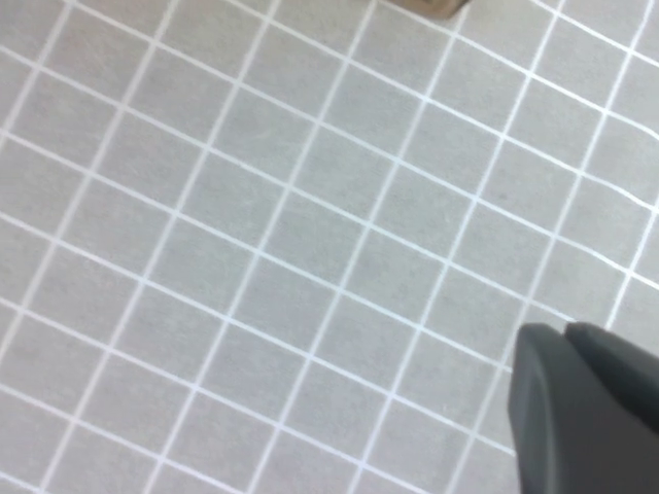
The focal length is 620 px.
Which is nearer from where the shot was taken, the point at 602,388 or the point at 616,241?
the point at 602,388

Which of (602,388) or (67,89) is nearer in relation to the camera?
(602,388)

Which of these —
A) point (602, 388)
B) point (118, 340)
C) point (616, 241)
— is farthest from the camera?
point (616, 241)

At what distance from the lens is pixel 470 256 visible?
1.138 ft

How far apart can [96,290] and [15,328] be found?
0.143ft

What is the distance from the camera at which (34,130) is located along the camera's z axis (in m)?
0.328

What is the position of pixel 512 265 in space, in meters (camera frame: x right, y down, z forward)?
(0.108, 0.006, 0.349)

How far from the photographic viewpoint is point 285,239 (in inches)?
13.27

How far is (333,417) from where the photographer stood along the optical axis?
13.10 inches

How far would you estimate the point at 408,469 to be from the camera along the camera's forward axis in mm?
335

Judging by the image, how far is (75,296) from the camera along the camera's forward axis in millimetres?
324

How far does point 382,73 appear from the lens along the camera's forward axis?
34.9 cm

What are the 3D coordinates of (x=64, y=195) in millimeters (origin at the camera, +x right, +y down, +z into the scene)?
(-134, -31, 327)

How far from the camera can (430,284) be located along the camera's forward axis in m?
0.343

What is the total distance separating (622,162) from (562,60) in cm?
6.8

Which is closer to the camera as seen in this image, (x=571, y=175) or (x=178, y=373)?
(x=178, y=373)

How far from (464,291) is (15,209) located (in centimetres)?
24.3

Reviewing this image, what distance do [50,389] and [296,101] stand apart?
19.9 cm

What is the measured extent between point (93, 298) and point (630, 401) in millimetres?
290

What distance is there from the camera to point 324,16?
13.71 inches

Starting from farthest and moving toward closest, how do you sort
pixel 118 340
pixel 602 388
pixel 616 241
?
pixel 616 241, pixel 118 340, pixel 602 388

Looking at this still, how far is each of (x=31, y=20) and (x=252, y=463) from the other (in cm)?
26.3

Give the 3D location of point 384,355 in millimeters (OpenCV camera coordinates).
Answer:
(35, 56, 338)
